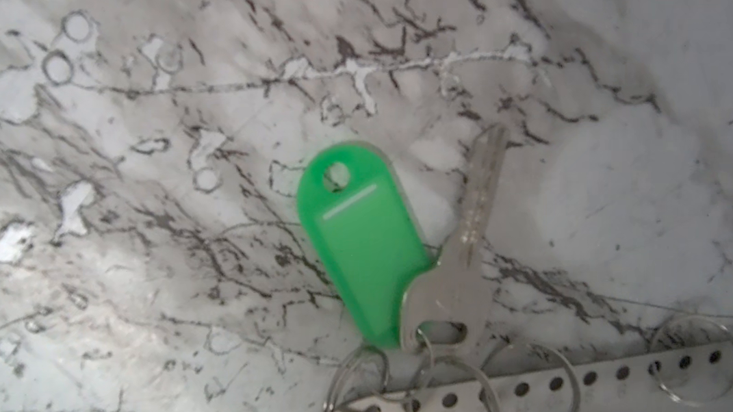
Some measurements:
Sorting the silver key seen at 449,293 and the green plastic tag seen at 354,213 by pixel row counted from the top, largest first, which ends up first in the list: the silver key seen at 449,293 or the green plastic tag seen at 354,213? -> the silver key
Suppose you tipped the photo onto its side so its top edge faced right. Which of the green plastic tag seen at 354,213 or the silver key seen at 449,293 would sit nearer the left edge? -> the silver key
